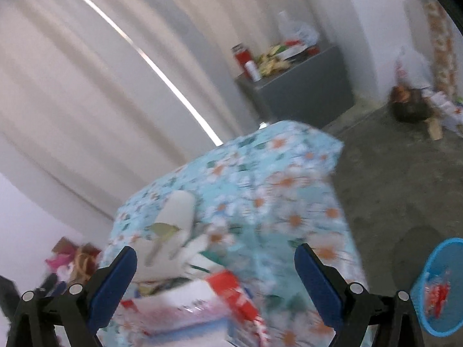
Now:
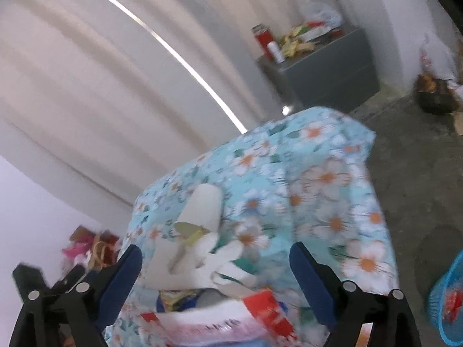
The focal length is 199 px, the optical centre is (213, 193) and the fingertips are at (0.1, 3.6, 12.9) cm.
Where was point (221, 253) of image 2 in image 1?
[191, 245]
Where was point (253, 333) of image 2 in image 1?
[218, 312]
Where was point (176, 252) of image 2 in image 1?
[152, 248]
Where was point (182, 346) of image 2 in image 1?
[157, 331]
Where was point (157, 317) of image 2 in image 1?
[134, 303]
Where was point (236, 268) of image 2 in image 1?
[204, 258]
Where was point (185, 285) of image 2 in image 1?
[160, 276]
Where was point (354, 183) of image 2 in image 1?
[312, 184]
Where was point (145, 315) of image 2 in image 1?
[124, 303]
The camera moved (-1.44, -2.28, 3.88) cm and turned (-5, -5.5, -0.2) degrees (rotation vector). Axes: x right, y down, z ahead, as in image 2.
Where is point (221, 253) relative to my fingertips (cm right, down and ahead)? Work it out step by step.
In image 1: (191, 245)
Lens distortion: small
With the camera's turn undone = (191, 245) rotated by (5, 5.5, 0.2) degrees = (210, 227)
Parallax in y = 227 − 253 = -26 px
Pixels from centre = 227 − 193 = 34 px
Depth = (focal length × move down − pixels from centre × move ahead) / parallax = (199 × (-2.28) − 34 × 3.88) / (-26) = (-453.72 − 131.92) / (-26) = -585.64 / (-26) = 22.5 cm
Right of the camera ≈ 1.0 cm
Down from the camera ≈ 6.9 cm
From the fingertips = (right, down, depth) − fingertips = (1.0, 6.9, 22.5) − (0.1, 3.6, 12.9) = (0.9, 3.3, 9.6) cm
If I closed now, would that point be between the fingertips? no
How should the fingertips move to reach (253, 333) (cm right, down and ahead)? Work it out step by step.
In image 1: (218, 312)
Lens distortion: too large to triangulate
Depth ≈ 14.7 cm
Right of the camera ≈ 3.7 cm
Down from the camera ≈ 12.8 cm
From the fingertips = (right, down, depth) − fingertips = (3.7, 12.8, 14.7) − (0.1, 3.6, 12.9) = (3.6, 9.2, 1.8) cm
If I closed now, would that point be between the fingertips? no
